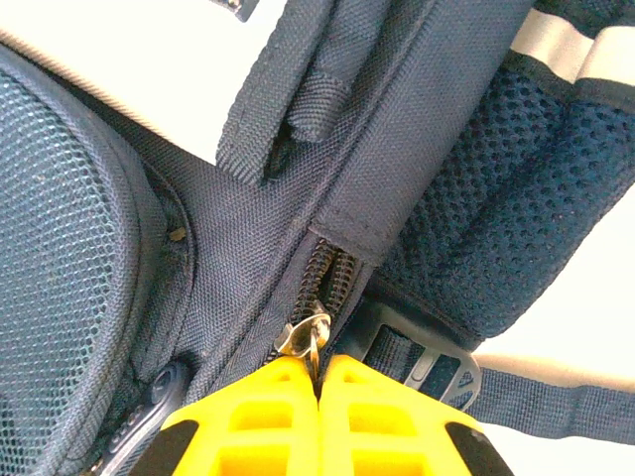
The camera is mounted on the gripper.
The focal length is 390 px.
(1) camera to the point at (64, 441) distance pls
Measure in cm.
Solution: 9.4
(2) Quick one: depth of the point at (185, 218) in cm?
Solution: 10.2
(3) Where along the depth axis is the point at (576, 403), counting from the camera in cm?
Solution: 16.3
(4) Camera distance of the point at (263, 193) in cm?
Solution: 9.3
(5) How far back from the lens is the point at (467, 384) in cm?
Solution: 12.1
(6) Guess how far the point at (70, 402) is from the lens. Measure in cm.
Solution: 9.4
